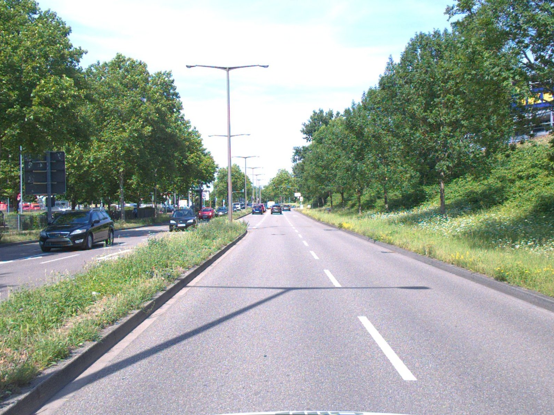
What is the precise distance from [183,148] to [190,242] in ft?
134

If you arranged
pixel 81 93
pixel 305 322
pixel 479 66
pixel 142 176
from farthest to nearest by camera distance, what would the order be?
1. pixel 142 176
2. pixel 81 93
3. pixel 479 66
4. pixel 305 322

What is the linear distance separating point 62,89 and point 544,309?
24375 mm

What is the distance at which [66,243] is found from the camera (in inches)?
847

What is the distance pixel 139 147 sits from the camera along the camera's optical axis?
162 ft

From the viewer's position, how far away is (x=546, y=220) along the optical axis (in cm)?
2067

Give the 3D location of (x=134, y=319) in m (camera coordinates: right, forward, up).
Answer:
(-1.79, 7.08, -1.34)

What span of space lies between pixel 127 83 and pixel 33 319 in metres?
48.5

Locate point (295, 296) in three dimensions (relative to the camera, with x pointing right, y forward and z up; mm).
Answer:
(323, 9775, -1490)

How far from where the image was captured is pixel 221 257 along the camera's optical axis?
17.3 meters

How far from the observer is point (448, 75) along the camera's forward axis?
14738 millimetres

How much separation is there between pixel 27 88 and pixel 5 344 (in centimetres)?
2724

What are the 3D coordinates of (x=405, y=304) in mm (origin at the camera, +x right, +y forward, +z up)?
(2071, 8990, -1495)

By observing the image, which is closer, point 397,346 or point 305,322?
point 397,346

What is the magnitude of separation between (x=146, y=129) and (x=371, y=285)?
1597 inches

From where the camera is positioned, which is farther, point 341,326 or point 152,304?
point 152,304

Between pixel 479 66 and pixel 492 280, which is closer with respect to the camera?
pixel 492 280

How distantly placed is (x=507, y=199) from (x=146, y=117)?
32817 millimetres

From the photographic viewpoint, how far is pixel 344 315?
8058 millimetres

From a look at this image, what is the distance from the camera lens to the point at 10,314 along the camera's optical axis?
6948 millimetres

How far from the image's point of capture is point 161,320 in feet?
25.2

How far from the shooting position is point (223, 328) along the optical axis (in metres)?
7.25

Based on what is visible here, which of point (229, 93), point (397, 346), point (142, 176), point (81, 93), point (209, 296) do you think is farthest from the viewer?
point (142, 176)
